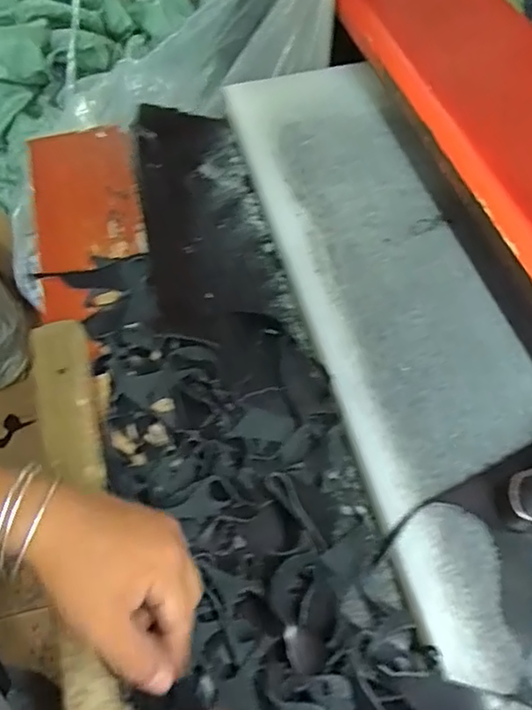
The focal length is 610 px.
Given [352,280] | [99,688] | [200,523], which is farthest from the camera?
[352,280]

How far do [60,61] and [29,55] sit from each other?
2.08 inches

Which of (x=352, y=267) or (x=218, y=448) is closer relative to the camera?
(x=218, y=448)

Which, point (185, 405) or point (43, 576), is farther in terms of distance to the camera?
point (185, 405)

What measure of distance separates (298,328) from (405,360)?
0.366 ft

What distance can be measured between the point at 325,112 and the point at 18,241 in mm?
508

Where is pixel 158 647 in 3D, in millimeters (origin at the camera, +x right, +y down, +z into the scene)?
(-62, 168, 365)

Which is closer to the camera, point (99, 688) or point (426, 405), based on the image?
point (99, 688)

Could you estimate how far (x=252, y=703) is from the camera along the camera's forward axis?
0.402m

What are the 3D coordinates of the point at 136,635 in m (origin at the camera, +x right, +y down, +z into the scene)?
(-0.072, 0.156, 0.353)

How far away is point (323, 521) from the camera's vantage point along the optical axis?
1.588 feet

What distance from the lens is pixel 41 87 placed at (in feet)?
3.651

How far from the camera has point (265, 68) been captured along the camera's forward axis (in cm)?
74.2

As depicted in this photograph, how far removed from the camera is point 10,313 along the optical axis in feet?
5.122

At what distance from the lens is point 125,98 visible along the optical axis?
35.23 inches

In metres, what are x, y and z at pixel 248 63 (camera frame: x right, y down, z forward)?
(-0.022, -0.366, 0.733)

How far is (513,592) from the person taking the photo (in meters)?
0.433

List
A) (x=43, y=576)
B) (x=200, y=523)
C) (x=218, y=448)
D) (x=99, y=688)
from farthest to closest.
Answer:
1. (x=218, y=448)
2. (x=200, y=523)
3. (x=99, y=688)
4. (x=43, y=576)

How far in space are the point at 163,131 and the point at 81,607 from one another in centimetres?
51.3

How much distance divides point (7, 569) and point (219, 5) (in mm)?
711

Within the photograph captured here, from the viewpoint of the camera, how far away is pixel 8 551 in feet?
1.134

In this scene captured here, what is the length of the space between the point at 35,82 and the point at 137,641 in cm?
106.6

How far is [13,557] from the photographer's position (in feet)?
1.136
